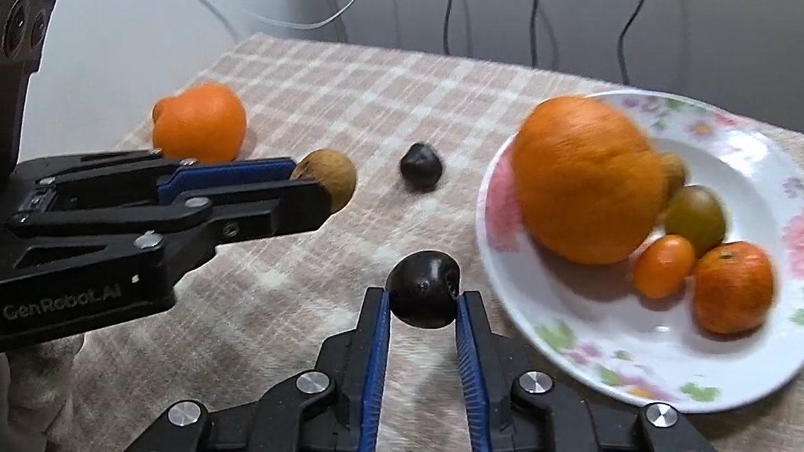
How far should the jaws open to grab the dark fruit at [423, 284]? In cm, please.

2.1 cm

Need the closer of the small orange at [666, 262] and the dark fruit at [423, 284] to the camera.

The dark fruit

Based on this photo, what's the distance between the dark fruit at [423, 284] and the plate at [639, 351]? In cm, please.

9.3 cm

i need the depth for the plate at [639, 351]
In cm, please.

13.8 cm

